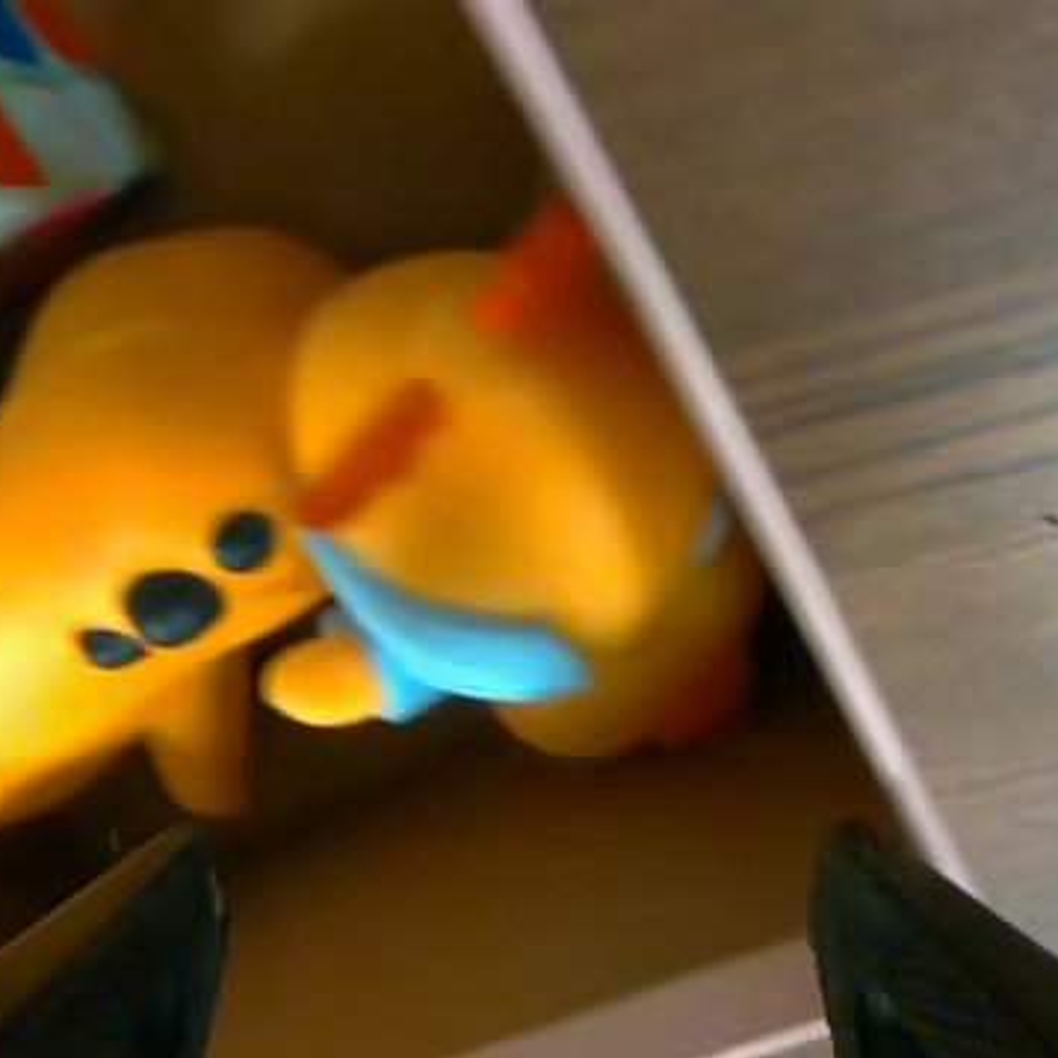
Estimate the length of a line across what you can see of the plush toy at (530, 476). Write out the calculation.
True size ~ 5.6 cm
Opposite edges: (294, 454), (715, 494)
Apparent size = sqrt((715 - 294)**2 + (494 - 454)**2) = 423 px
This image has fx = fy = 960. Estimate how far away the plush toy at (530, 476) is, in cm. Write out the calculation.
Depth = focal length * true size / apparent size = 960 * 5.6 / 423 = 12.7 cm
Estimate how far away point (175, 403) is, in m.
0.129
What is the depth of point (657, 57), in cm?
16.0
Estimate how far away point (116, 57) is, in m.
0.167
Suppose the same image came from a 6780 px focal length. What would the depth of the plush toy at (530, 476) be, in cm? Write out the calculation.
Depth = focal length * true size / apparent size = 6780 * 5.6 / 423 = 89.8 cm
